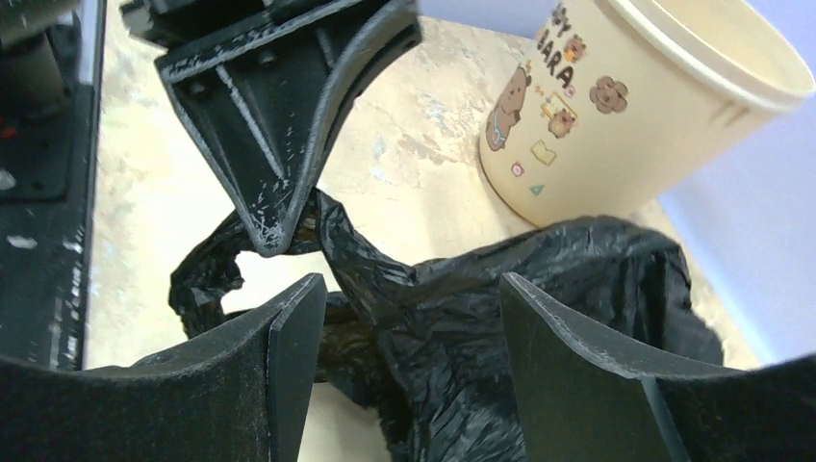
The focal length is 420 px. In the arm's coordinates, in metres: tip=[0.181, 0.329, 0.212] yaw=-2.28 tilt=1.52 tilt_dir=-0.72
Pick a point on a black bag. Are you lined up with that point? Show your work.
Black bag: at (412, 344)
Where the gripper would land, going straight down: (320, 412)
Offset right in the image ≈ 0.032 m
Offset up in the image ≈ 0.015 m
Image right, in the arm's axes = (cos(yaw), sin(yaw)) = (cos(-2.28), sin(-2.28)) = (-0.651, -0.759)
Image up, in the arm's axes = (-sin(yaw), cos(yaw)) = (0.759, -0.651)
Move = offset right × image right + offset up × image up = 0.032 × (-0.651, -0.759) + 0.015 × (0.759, -0.651) = (-0.009, -0.034) m
Target = tip + move = (0.181, 0.329) + (-0.009, -0.034) = (0.172, 0.295) m
Length of the move = √((-0.009)² + (-0.034)²) = 0.035 m
Lined up (within 0.02 m)? 0.035 ≥ 0.02, so no
